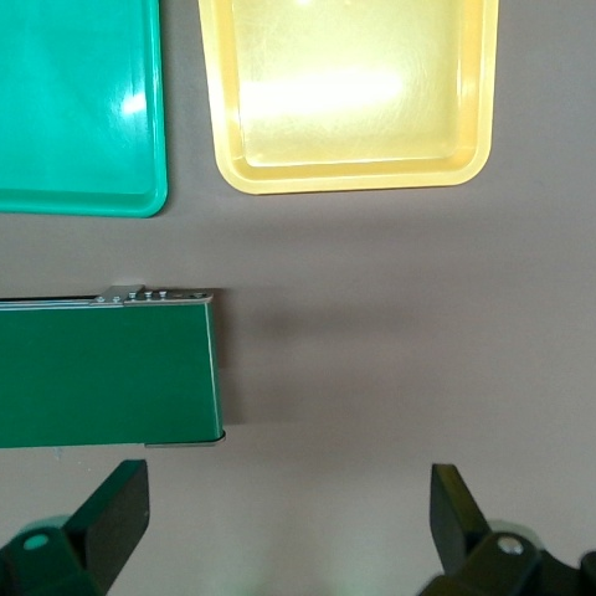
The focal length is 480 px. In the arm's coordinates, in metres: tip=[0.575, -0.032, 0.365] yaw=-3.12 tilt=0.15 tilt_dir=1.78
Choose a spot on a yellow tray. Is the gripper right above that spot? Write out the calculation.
Yellow tray: at (338, 93)
Spot straight below the gripper: (302, 265)
Gap right in the picture ≈ 0.040 m
Gap up in the picture ≈ 0.171 m
Picture right, in the arm's axes = (cos(yaw), sin(yaw)) = (cos(-3.12), sin(-3.12)) = (-1.000, -0.022)
Picture up, in the arm's axes = (-sin(yaw), cos(yaw)) = (0.022, -1.000)
Move = gap right × picture right + gap up × picture up = 0.040 × (-1.000, -0.022) + 0.171 × (0.022, -1.000) = (-0.036, -0.172) m
New position = tip + move = (0.575, -0.032) + (-0.036, -0.172) = (0.539, -0.204) m
Length of the move = √((-0.036)² + (-0.172)²) = 0.176 m
Lined up (within 0.02 m)? 0.176 ≥ 0.02, so no
